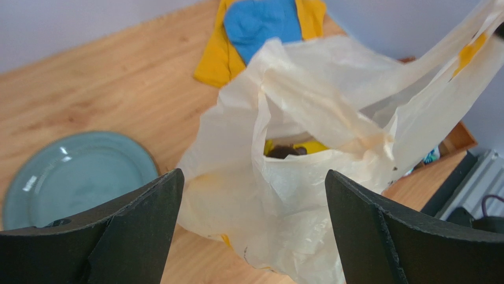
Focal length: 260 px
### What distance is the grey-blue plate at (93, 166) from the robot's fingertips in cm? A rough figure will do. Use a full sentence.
The distance from the fingertips to the grey-blue plate at (93, 166) is 40 centimeters.

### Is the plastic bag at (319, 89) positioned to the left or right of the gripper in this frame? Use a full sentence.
With the gripper as reference, the plastic bag at (319, 89) sits to the right.

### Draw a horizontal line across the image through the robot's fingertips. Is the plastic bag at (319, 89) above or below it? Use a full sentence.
The plastic bag at (319, 89) appears above the robot's fingertips in the image.

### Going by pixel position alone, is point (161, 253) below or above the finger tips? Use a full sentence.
Point (161, 253) appears below the finger tips in the image.

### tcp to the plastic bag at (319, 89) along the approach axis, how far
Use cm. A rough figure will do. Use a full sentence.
The forward offset of the plastic bag at (319, 89) from the gripper's fingertips along the tool axis is 7 centimeters.

